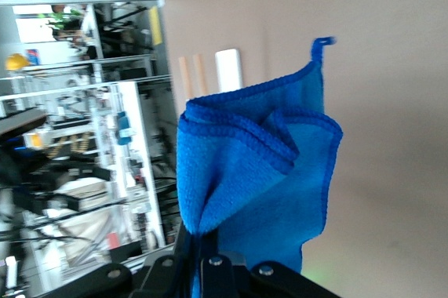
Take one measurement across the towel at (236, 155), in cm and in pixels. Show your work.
Actual size ≈ 7.9 cm
Opposite edges: (177, 155), (336, 155)
Size in pixels = 336 - 177 = 159 px
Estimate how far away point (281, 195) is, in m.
0.152
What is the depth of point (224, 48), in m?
0.911
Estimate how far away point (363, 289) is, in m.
0.604
